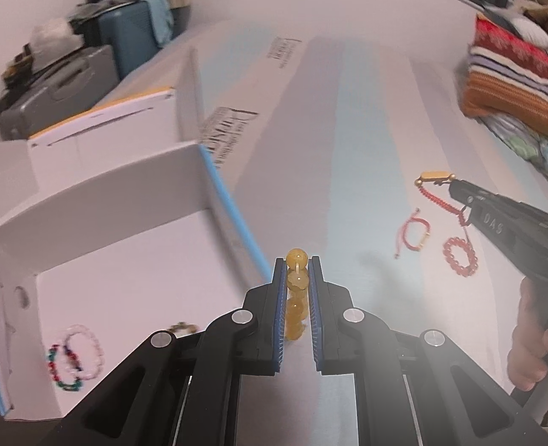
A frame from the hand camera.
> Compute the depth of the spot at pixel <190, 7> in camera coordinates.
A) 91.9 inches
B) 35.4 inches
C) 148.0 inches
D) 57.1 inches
B) 35.4 inches
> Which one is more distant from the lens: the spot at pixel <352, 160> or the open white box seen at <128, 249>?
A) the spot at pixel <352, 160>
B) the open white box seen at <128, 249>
A) the spot at pixel <352, 160>
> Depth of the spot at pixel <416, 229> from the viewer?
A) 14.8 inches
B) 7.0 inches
A) 14.8 inches
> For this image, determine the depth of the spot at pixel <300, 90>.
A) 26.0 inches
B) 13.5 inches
A) 26.0 inches
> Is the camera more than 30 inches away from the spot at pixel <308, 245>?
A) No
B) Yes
A) No
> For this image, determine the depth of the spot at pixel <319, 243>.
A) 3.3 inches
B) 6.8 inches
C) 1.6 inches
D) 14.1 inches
D) 14.1 inches
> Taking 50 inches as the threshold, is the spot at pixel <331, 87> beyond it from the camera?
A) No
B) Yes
A) No
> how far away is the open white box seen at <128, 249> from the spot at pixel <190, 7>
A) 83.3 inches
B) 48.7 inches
B) 48.7 inches
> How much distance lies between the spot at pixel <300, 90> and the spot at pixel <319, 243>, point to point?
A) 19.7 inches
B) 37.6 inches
A) 19.7 inches
